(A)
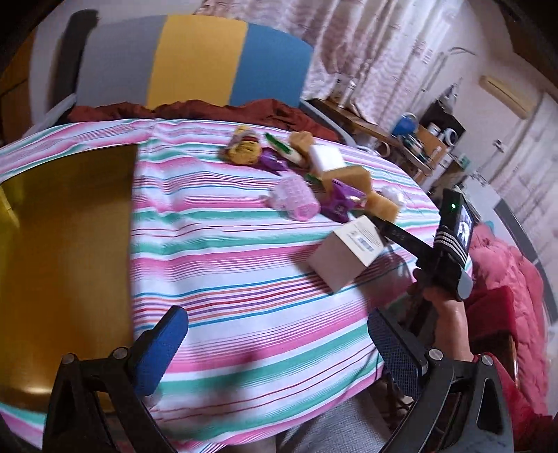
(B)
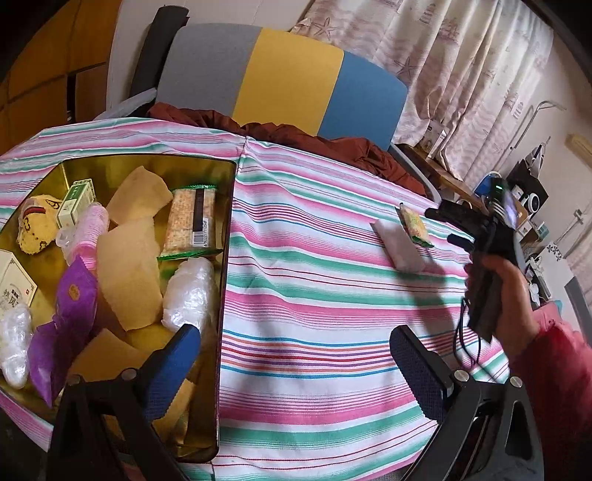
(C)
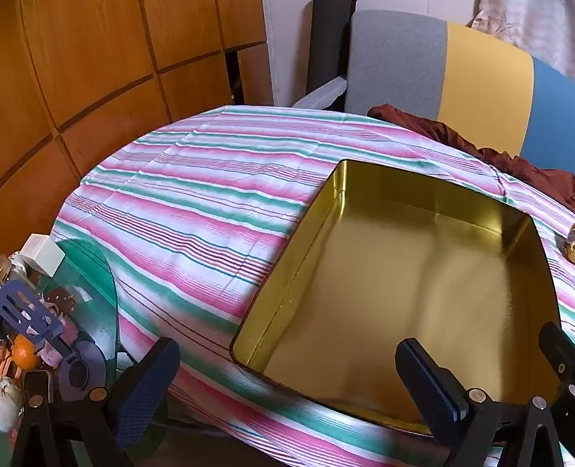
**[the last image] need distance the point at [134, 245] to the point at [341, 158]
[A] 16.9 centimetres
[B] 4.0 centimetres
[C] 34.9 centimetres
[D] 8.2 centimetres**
[C]

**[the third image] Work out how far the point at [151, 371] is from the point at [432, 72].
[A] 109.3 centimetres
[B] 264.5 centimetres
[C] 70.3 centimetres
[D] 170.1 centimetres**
[A]

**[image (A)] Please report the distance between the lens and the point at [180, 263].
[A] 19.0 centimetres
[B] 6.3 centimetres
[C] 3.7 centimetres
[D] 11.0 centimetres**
[A]

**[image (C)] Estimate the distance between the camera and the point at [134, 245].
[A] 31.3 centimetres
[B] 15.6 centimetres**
[A]

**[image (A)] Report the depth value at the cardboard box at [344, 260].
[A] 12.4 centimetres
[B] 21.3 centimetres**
[B]

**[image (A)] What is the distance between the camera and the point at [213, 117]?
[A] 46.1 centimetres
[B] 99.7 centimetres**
[A]

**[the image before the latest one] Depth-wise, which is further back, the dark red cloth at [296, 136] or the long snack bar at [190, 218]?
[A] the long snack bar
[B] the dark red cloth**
[B]

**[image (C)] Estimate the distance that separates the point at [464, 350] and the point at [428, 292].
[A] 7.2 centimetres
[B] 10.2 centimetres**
[A]

